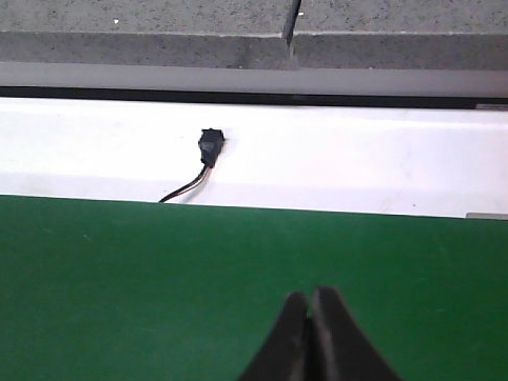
Distance from the jaw tips to the small black plug along the approach axis? Use centimeters.
39.4 centimetres
Which way, and how far, should the hand shift sideways to be centered on the small black plug? Use centimeters.
left by 9.8 centimetres
